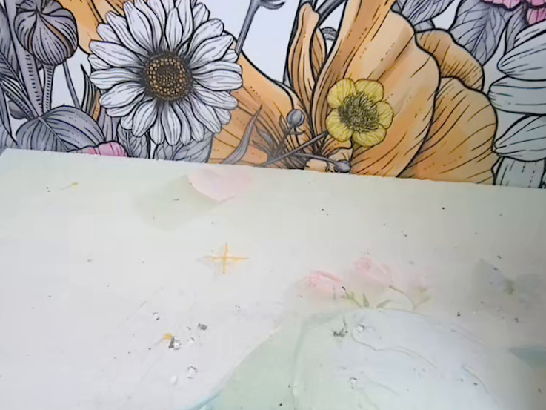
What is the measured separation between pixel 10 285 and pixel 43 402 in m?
0.093

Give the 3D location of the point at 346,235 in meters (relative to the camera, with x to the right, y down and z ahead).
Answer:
(0.053, 0.022, 0.370)

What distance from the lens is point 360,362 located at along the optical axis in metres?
0.273

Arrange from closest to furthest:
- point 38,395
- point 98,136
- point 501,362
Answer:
point 38,395 → point 501,362 → point 98,136

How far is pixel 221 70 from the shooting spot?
43.9cm

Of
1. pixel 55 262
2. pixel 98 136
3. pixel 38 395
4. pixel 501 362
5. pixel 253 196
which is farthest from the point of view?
pixel 98 136

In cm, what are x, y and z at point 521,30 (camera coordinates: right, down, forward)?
(19.6, -12.6, 41.7)

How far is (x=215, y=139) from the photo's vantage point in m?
0.468

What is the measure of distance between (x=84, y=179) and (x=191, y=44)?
5.33 inches

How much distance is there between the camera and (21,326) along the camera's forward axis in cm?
27.7

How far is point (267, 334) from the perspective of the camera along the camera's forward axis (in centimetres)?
28.6

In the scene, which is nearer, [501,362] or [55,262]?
[501,362]

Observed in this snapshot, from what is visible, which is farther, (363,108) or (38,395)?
(363,108)

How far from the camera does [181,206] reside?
1.269ft

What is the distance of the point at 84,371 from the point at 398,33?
1.091 ft

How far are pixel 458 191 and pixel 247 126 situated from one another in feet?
0.632

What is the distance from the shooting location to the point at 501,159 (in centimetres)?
46.7

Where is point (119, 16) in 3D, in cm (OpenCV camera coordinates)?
(-12.4, -13.9, 42.0)

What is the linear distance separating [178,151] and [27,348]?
0.245 meters

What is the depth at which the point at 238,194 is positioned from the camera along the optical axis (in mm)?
405

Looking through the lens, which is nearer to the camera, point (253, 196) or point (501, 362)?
point (501, 362)

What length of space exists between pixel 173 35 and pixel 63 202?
0.156 meters

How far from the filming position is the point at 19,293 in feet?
0.981
